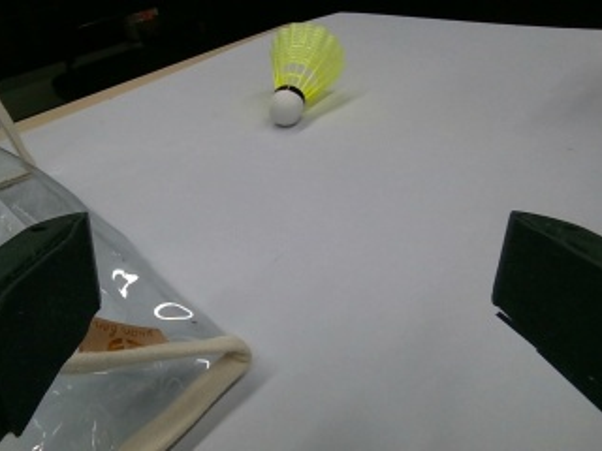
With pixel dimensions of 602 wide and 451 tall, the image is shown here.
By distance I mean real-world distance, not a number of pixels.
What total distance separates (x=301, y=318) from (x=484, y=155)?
0.175 m

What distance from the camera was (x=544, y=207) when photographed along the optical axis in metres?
0.226

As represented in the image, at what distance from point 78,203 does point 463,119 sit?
27.8 cm

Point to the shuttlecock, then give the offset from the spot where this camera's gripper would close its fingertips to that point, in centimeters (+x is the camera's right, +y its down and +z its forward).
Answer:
[301,64], offset (0.0, -12.9, 21.1)

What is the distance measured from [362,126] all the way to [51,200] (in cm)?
22.4

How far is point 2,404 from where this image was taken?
0.058 meters

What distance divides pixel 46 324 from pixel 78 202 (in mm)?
208

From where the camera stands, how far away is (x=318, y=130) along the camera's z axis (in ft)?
1.028

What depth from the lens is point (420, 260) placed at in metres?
0.199

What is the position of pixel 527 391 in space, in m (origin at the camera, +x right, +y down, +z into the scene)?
(0.077, 0.057, 0.146)

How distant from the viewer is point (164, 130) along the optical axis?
0.330m

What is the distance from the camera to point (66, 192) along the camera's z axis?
259 millimetres

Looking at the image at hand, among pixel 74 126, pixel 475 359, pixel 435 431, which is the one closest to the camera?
pixel 435 431

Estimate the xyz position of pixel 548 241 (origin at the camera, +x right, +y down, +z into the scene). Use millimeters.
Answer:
(40, 3, 70)

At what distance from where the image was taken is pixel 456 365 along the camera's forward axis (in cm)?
15.5

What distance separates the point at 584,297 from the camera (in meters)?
0.065

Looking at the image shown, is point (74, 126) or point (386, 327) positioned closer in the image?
point (386, 327)

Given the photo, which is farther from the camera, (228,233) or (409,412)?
(228,233)
